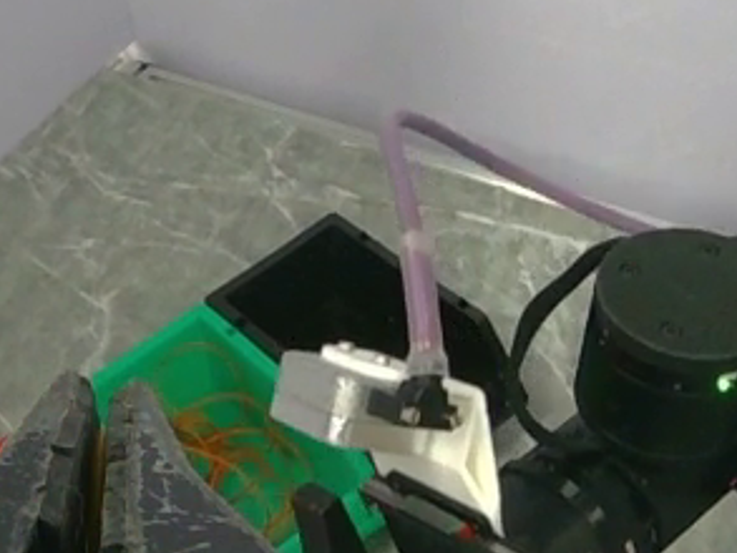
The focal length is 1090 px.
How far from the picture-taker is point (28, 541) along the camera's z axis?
0.085m

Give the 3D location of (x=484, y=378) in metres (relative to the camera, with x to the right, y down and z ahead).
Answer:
(0.071, 0.066, 0.736)

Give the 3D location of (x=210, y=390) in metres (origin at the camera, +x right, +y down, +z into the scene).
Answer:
(-0.108, 0.077, 0.728)

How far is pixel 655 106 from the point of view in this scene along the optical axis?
0.871m

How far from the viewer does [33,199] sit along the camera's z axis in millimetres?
917

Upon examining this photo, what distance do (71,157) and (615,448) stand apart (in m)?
0.674

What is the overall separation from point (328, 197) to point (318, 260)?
0.143 meters

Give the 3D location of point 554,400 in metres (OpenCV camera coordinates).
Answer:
(0.119, 0.083, 0.764)

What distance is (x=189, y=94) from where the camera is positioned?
1.011 m

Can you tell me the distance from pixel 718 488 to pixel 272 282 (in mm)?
390

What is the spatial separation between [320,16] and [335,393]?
66.1cm

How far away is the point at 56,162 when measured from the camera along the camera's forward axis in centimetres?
95.2

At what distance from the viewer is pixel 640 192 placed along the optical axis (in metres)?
0.934

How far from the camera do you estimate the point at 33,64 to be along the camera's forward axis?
0.958 metres

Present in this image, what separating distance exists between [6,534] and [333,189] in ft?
2.751

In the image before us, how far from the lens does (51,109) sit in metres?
1.000

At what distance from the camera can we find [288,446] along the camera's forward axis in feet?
2.368
